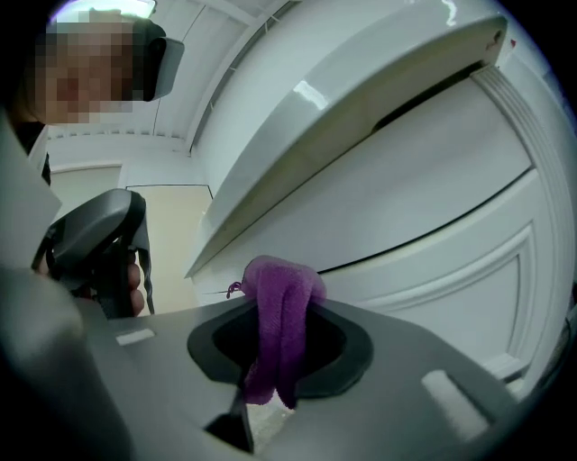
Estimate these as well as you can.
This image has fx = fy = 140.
the cloth at column 279, row 310 → the spot at pixel column 242, row 140 length - 121.3 cm.
camera depth of the spot at pixel column 229, row 122 - 106.9 cm.
line length the countertop overhang at column 343, row 118 to the spot at pixel column 321, row 198 - 7.1 cm.
camera range to the cloth at column 279, row 310 - 8.2 cm.
the countertop overhang at column 343, row 118 vs the spot at pixel column 254, row 157 farther - The spot at pixel column 254, row 157.
farther from camera (the spot at pixel column 242, row 140 vs the spot at pixel column 185, row 125) - The spot at pixel column 185, row 125.
the spot at pixel column 407, row 214 range from camera - 8.4 cm.
camera range to the spot at pixel column 321, row 198 - 12.8 cm.
